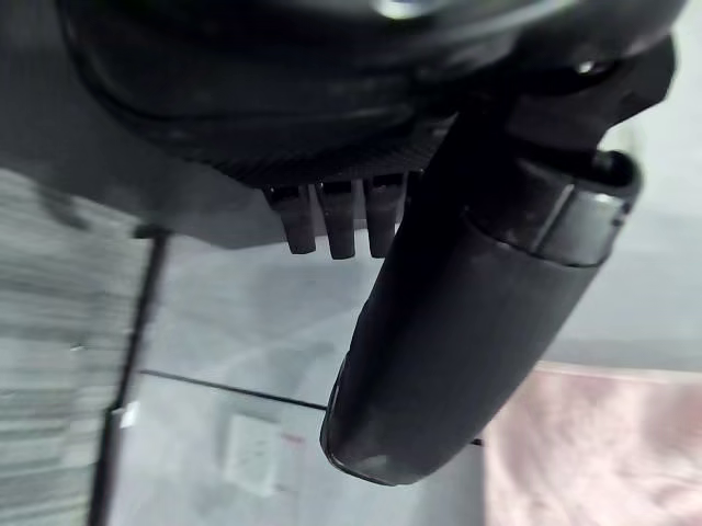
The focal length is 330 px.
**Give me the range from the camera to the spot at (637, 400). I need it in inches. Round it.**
roughly 9 in

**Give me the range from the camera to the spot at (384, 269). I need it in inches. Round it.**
roughly 3 in

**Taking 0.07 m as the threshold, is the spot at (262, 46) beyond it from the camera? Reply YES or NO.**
NO

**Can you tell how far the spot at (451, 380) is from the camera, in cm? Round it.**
roughly 6 cm

